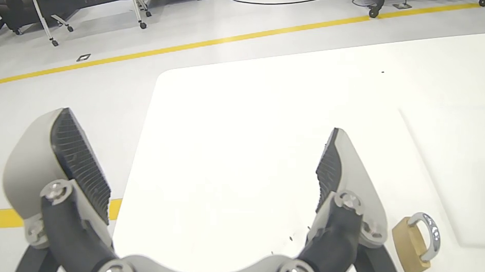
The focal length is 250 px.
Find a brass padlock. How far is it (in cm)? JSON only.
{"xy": [415, 256], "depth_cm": 20.6}
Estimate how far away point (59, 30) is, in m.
3.171
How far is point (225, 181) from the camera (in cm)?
32.1
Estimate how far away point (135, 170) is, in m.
0.359
